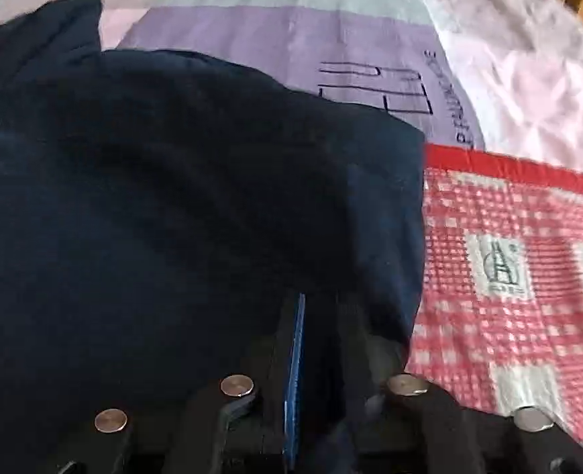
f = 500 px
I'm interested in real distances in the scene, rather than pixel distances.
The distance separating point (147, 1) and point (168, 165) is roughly 347 millimeters.
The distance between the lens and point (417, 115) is 284 millimeters.
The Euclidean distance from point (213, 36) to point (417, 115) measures 177 millimeters.
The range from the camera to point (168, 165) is 143 millimeters.
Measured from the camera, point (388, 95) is 298 millimeters away.
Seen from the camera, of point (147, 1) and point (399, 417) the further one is point (147, 1).
